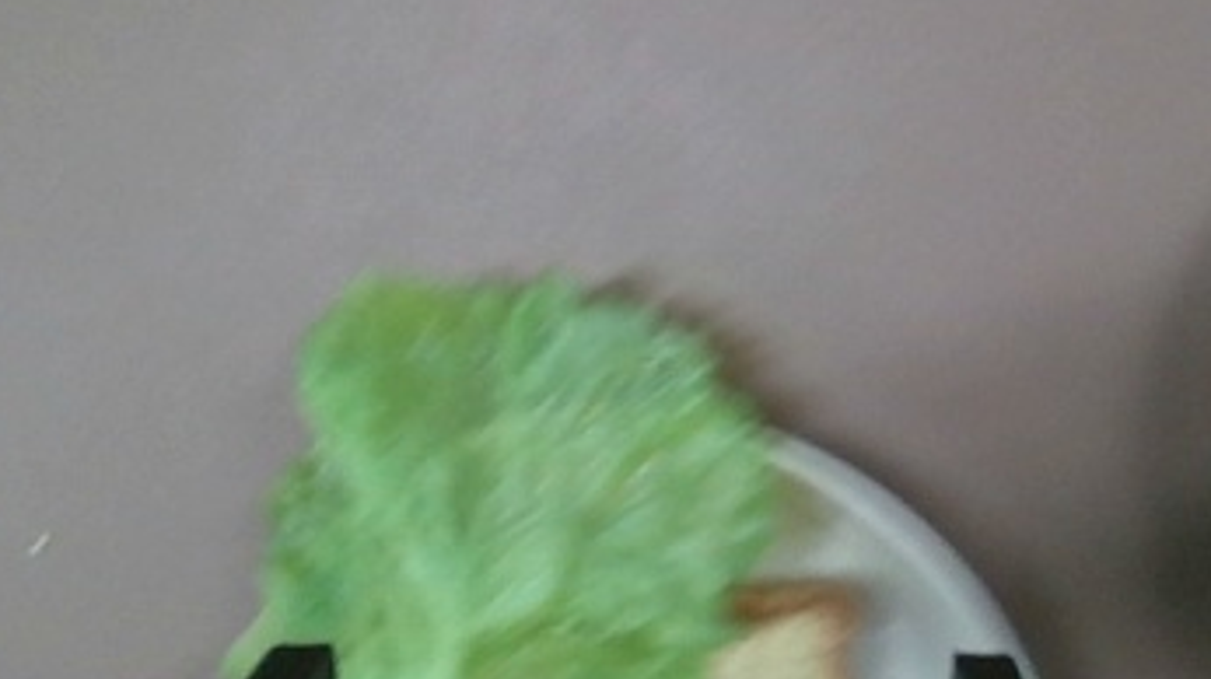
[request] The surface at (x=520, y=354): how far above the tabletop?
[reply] 3.3 cm.
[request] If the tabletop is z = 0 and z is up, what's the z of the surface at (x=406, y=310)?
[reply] 3.3 cm.
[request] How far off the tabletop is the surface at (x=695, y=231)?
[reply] 0.0 cm.
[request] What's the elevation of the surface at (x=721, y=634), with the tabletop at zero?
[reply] 3.7 cm.
